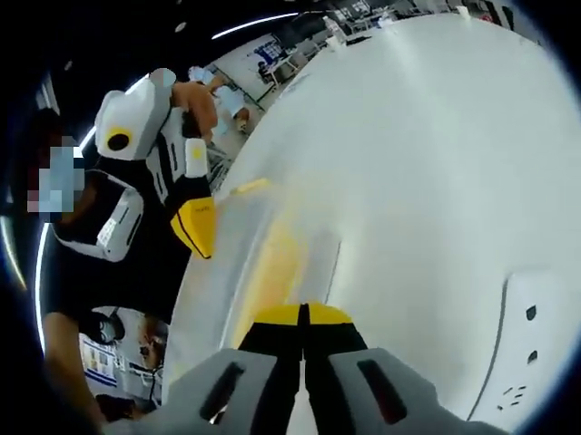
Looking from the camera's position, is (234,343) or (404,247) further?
(234,343)

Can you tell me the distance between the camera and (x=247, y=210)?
341 millimetres

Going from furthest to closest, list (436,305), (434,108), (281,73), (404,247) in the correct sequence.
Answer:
(281,73)
(434,108)
(404,247)
(436,305)

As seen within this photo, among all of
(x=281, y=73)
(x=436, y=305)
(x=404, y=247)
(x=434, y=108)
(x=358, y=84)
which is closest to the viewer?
(x=436, y=305)

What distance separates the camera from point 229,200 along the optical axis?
1.407ft

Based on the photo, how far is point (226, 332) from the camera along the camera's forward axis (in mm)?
220

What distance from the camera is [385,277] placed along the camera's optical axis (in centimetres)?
13.8

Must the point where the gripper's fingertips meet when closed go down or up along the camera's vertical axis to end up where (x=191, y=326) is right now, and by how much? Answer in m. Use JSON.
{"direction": "down", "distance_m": 0.153}

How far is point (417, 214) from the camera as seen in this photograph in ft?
0.470

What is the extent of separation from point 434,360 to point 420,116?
26.3 centimetres

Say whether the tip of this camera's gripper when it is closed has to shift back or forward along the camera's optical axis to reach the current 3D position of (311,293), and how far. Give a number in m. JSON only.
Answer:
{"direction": "forward", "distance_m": 0.047}

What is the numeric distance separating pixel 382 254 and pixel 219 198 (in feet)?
1.521

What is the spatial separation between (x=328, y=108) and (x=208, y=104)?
26.2 centimetres

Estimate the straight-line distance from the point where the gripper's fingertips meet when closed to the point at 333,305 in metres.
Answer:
0.036

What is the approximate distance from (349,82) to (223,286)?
0.523 meters

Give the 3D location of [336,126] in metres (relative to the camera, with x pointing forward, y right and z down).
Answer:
(0.295, 0.060, -0.163)

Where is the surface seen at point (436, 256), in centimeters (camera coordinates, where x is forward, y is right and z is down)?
(11.7, 10.2, 2.6)

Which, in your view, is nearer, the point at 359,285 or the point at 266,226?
the point at 359,285

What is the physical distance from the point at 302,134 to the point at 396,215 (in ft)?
0.898

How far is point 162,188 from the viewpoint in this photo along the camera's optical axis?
146 mm

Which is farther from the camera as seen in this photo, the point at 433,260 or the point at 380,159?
the point at 380,159

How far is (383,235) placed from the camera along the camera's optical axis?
0.156m

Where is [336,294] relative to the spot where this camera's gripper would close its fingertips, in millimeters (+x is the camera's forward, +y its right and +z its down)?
(31, 20, 9)

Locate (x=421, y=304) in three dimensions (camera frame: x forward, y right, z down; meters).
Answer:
(0.108, 0.086, 0.059)

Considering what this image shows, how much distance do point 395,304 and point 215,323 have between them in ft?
0.845

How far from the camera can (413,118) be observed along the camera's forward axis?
193 millimetres

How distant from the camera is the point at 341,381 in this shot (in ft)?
0.138
